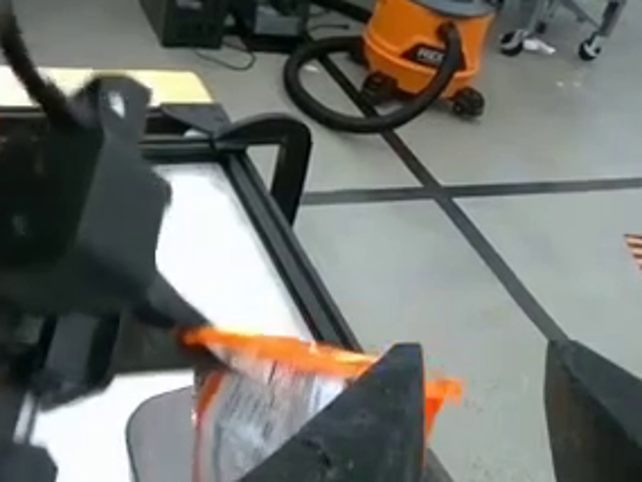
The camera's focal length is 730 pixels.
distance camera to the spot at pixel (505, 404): 1.66 m.
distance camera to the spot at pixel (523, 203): 2.42 m.
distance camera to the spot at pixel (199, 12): 2.82 m.
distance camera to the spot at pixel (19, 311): 0.24 m.
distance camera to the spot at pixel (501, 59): 3.47 m.
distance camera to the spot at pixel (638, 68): 3.87 m.
